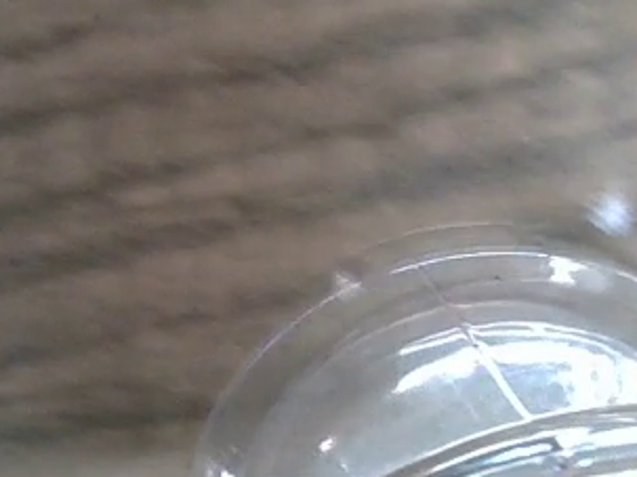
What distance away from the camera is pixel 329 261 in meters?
0.108

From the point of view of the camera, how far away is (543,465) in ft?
0.381

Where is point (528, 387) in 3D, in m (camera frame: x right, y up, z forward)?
(0.027, -0.020, 0.114)

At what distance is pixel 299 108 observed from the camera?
10.2 centimetres

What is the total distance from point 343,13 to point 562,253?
41mm

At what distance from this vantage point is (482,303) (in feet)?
0.363

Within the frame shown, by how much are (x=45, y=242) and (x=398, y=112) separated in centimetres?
4.7

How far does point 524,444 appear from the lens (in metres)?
0.115

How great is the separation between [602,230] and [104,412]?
2.72 inches

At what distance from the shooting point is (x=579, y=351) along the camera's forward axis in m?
0.114

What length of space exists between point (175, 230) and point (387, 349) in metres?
0.032

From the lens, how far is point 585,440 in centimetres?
11.6

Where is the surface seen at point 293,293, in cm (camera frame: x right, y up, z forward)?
(-0.4, -0.7, 10.8)

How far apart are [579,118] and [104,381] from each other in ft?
0.226

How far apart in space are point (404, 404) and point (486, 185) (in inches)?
1.20

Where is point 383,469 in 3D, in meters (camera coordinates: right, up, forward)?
(0.009, -0.031, 0.114)

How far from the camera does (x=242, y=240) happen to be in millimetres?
106

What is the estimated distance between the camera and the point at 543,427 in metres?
0.115
